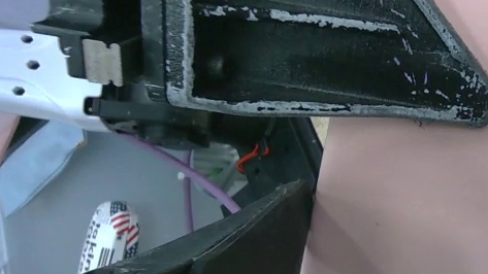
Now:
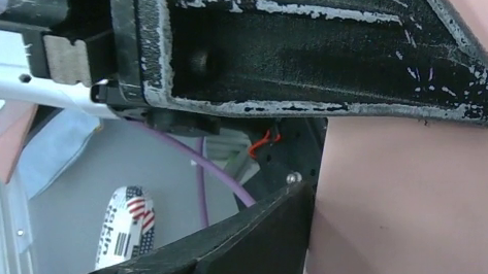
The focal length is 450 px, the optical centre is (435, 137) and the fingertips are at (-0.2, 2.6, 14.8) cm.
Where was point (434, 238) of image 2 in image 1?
[427, 235]
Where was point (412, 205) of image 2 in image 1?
[407, 204]
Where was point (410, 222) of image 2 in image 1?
[405, 219]
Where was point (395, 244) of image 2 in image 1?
[390, 240]
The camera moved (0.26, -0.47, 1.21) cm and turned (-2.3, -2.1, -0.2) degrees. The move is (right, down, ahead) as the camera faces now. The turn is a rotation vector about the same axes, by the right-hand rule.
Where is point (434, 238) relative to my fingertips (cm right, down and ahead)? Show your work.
Same point in image 1: (427, 235)
Lens distortion: small
Without the rotation = (427, 235) rotated by (2.3, 2.1, 0.2) degrees = (443, 216)
Parallax in y = 216 - 238 = -22 px
Pixels from centre = 216 - 137 = 79 px
Depth = (focal length × move down - pixels from centre × move ahead) / parallax = (450 × (-0.47) - 79 × 1.21) / (-22) = (-211.5 - 95.59) / (-22) = -307.09 / (-22) = 14.0 cm
Right of the camera = (x - centre x) × depth / focal length = (434 - 435) × 14.0 / 450 = 0.0 cm
Down from the camera = (y - centre y) × depth / focal length = (238 - 137) × 14.0 / 450 = 3.1 cm
Offset = (right, down, depth) - fingertips = (0.0, 3.1, 14.0) - (-0.2, 2.6, 14.8) = (0.2, 0.5, -0.8) cm
Would closing now pinch that exact spot? yes
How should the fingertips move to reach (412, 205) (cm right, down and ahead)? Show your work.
Same point in image 1: (407, 204)
Lens distortion: small
Without the rotation = (407, 204) rotated by (2.3, 2.1, 0.2) degrees = (423, 185)
Parallax in y = 185 - 205 = -20 px
Pixels from centre = 185 - 137 = 48 px
Depth = (focal length × move down - pixels from centre × move ahead) / parallax = (450 × (-0.47) - 48 × 1.21) / (-20) = (-211.5 - 58.08) / (-20) = -269.58 / (-20) = 13.5 cm
Right of the camera = (x - centre x) × depth / focal length = (412 - 435) × 13.5 / 450 = -0.7 cm
Down from the camera = (y - centre y) × depth / focal length = (205 - 137) × 13.5 / 450 = 2.0 cm
Offset = (right, down, depth) - fingertips = (-0.7, 2.0, 13.5) - (-0.2, 2.6, 14.8) = (-0.5, -0.6, -1.3) cm
Would closing now pinch that exact spot? maybe
